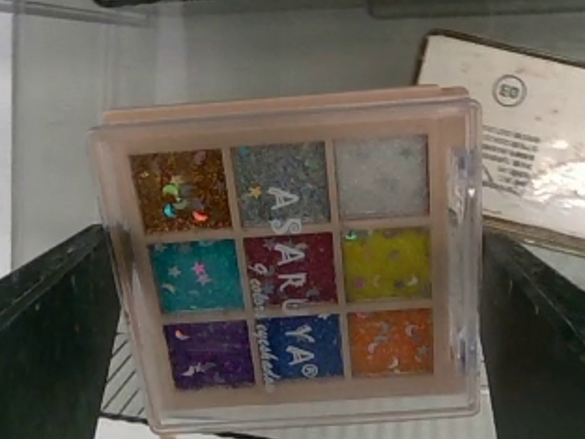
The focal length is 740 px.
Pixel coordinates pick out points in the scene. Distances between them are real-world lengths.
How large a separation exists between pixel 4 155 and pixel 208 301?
186 mm

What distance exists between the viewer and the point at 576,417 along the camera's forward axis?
88 millimetres

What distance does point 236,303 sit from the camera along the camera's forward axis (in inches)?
5.94

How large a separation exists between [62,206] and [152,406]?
0.517ft

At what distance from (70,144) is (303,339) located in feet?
0.579

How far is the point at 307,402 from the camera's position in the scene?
16.1 centimetres

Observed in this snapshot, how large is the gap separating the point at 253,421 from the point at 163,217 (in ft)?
0.168

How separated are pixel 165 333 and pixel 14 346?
0.057 metres

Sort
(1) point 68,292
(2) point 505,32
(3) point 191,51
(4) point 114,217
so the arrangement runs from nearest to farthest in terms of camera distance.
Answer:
(1) point 68,292, (4) point 114,217, (2) point 505,32, (3) point 191,51

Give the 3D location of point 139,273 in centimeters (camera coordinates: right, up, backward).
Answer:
(-3.0, -1.1, -14.9)

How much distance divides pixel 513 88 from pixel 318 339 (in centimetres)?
9.0

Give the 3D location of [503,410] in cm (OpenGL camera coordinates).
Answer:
(3.6, -3.3, -12.7)

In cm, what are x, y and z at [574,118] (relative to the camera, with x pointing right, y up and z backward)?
(7.6, 2.7, -19.3)

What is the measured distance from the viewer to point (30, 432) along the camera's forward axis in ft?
0.346

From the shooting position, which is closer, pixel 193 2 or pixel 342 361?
pixel 342 361

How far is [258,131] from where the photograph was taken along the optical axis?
0.136 meters

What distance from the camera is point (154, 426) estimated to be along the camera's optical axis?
0.167 meters

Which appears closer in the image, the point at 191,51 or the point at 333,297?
the point at 333,297

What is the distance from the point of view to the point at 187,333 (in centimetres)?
15.4

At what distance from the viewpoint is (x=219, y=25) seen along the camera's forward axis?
10.74 inches

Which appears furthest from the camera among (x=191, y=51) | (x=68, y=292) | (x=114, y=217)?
(x=191, y=51)

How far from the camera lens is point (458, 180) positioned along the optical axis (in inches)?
5.48

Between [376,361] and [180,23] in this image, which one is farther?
[180,23]
